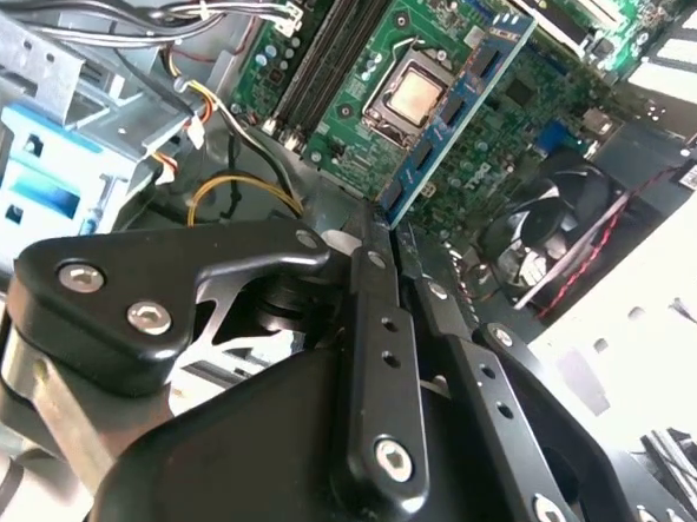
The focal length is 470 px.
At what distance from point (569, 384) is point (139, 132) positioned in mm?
375

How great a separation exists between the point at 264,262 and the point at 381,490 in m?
0.055

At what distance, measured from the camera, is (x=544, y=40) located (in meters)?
0.285

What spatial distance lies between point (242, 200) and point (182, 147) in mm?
66

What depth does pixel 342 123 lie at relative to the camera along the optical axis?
0.368 metres

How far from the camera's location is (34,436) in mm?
84

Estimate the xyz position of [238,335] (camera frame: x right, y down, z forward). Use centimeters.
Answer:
(-2.6, 1.7, 10.9)

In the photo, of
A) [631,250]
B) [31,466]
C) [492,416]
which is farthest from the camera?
[31,466]

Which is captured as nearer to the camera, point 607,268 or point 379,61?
point 607,268

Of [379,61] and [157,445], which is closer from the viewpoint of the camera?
[157,445]

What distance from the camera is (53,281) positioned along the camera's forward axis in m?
0.071

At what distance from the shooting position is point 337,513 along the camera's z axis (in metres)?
0.062

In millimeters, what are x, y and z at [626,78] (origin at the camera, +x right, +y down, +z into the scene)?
(208, -137, 348)

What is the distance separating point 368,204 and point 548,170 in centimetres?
21.0

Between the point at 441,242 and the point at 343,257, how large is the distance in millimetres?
308

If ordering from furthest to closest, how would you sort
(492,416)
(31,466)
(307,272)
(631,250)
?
(31,466) > (631,250) > (307,272) > (492,416)

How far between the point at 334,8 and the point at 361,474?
32.3cm

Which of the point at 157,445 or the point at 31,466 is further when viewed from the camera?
the point at 31,466

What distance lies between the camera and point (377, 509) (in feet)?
0.199

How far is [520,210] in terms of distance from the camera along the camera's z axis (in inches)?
13.31

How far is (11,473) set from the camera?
413 millimetres

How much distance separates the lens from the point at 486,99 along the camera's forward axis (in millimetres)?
358

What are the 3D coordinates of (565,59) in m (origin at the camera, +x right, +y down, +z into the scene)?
(0.136, -0.127, 0.293)
